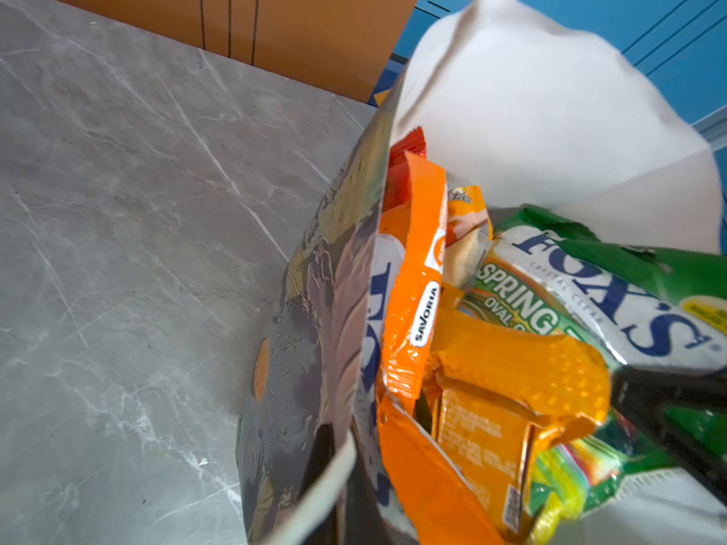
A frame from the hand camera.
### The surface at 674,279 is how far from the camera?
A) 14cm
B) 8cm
A

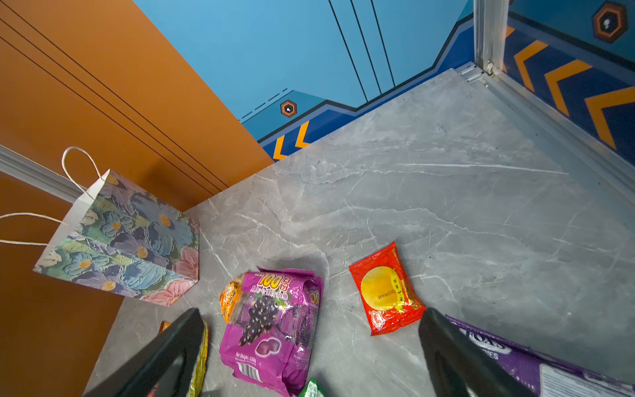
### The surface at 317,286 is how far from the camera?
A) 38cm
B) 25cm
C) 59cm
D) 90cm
A

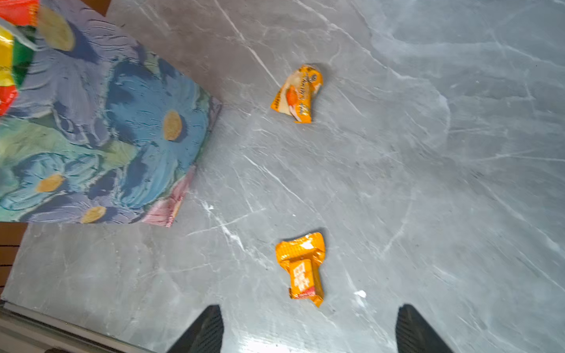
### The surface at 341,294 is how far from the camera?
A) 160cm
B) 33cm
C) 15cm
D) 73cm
B

